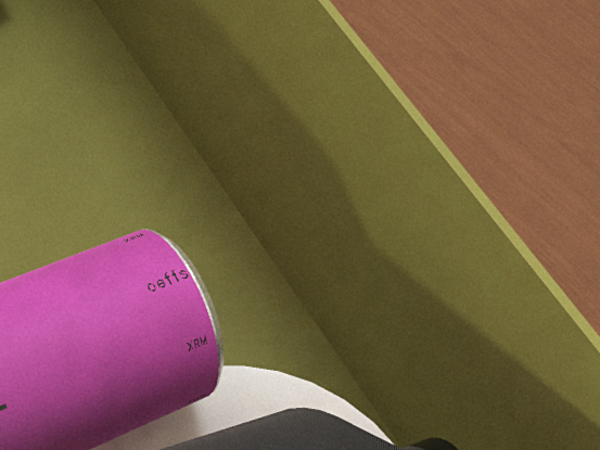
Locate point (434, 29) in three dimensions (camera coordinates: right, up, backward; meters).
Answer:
(0.188, 0.273, -1.916)

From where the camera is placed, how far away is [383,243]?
0.629 meters

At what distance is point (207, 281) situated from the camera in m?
0.756

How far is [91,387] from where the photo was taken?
0.508 meters

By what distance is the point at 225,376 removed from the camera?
0.590 metres

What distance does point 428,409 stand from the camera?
66.3 centimetres

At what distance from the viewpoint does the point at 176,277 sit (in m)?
0.531

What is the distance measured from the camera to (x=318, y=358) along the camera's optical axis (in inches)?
29.01

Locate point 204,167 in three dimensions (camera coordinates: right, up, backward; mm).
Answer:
(-56, 34, -797)

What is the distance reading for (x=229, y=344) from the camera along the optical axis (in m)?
0.736

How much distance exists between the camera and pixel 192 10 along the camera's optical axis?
0.718 meters

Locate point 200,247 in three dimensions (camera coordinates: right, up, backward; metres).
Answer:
(-0.056, -0.013, -0.767)
